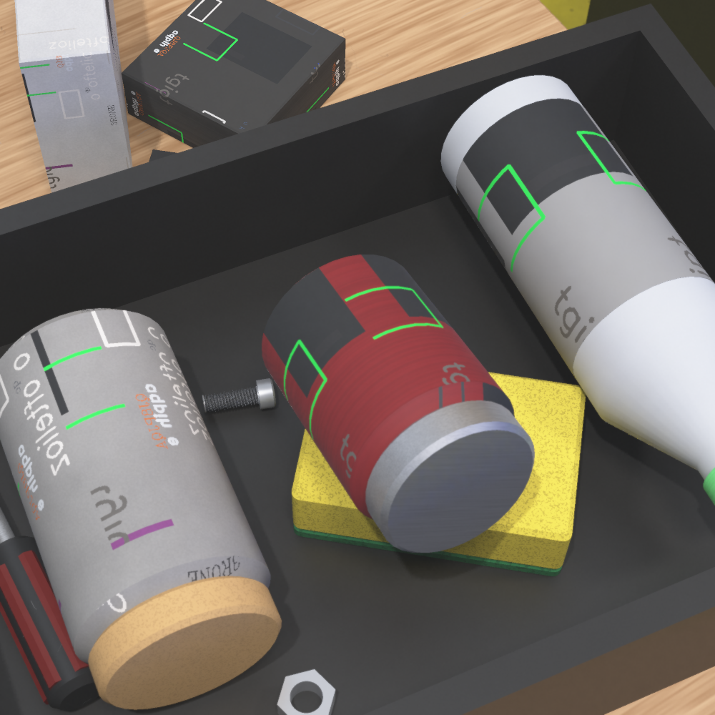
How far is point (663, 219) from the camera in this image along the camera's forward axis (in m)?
0.586

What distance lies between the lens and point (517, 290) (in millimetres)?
657

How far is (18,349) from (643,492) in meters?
0.256

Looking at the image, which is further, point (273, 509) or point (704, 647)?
point (273, 509)

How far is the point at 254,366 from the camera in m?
0.634

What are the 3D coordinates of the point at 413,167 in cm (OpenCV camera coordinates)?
(2.5, -8.5, 65.7)

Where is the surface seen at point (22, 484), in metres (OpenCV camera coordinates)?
(-0.123, 0.047, 0.541)

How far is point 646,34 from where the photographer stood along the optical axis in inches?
25.36

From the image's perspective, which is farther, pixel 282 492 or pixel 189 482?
pixel 282 492

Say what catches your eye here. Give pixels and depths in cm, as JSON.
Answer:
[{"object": "jar", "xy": [132, 510], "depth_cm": 50.9}, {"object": "nut", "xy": [306, 684], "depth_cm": 55.0}]

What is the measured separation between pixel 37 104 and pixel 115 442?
178mm

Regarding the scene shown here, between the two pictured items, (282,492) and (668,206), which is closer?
(282,492)

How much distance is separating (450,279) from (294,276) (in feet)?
0.229

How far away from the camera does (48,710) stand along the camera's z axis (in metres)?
0.550

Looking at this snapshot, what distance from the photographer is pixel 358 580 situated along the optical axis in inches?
22.83

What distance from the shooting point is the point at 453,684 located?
482 mm

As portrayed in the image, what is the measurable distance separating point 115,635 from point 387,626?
119mm

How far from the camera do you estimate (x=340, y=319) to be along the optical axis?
1.713 ft
